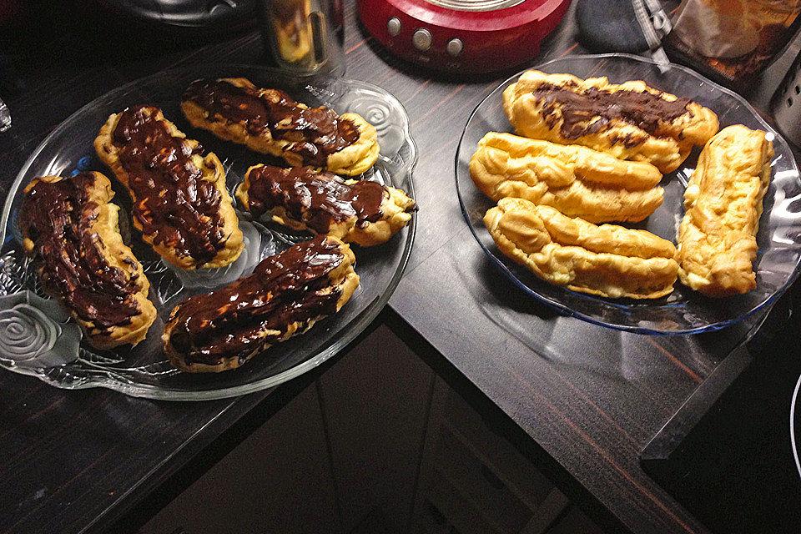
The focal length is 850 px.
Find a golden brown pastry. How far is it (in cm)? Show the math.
Pixel: (608, 117)
Opposite edges: (503, 98), (712, 135)
Size in the image = √((712 - 503)² + (135 - 98)²) = 212 px
Physical size ≈ 13.5 cm
Distance = focal length × physical size / size in the image = 850 × 13.5 / 212 = 54.1 cm
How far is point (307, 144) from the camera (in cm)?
54.8
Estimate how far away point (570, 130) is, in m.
0.542
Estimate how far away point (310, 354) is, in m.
0.487
